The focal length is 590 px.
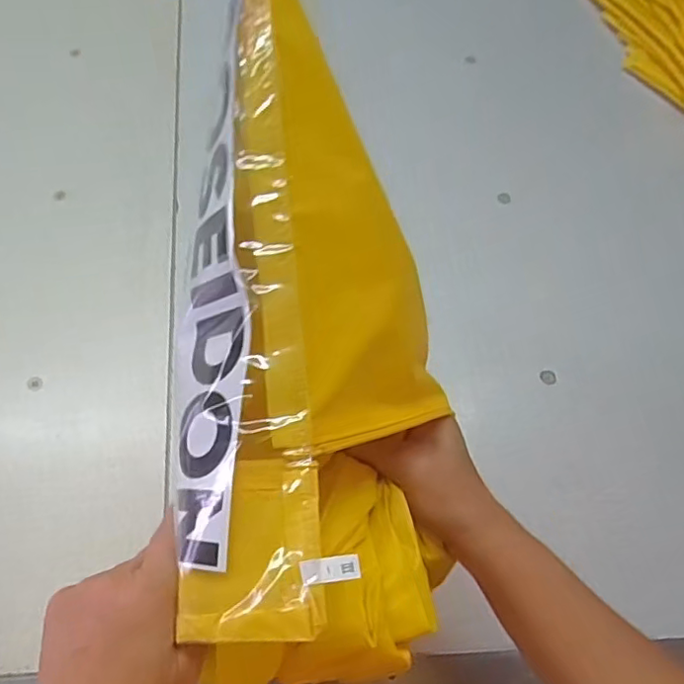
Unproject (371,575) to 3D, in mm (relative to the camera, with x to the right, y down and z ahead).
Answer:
(15, 125, 305)

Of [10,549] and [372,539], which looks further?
[10,549]

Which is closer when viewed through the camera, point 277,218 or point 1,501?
point 277,218

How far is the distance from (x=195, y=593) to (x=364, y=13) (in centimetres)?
80.5

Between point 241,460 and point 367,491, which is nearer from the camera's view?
point 241,460

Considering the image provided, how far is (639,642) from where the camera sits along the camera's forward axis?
1.066ft

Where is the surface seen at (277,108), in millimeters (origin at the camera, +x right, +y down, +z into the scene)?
(-31, -105, 283)

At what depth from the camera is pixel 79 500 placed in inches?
19.02

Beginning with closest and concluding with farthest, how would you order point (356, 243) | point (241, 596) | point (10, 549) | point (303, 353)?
point (241, 596) < point (303, 353) < point (356, 243) < point (10, 549)

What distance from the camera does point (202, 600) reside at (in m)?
0.245

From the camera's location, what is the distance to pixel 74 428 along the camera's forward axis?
51.6cm

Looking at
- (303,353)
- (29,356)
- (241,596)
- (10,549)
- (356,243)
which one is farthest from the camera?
(29,356)

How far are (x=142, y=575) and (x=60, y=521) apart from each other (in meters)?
0.265

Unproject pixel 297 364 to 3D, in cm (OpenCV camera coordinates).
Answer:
(-2.1, 1.1, 27.0)

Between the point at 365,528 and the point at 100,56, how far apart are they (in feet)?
2.210

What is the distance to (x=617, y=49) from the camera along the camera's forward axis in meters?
0.814

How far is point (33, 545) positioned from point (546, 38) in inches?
32.86

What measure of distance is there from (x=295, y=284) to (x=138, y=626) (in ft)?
0.553

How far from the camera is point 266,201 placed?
278 millimetres

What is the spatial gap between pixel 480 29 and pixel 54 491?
2.508 ft

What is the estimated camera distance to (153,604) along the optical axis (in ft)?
0.810

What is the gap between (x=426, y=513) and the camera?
33.8 cm

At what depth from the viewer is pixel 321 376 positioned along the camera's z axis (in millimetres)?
278
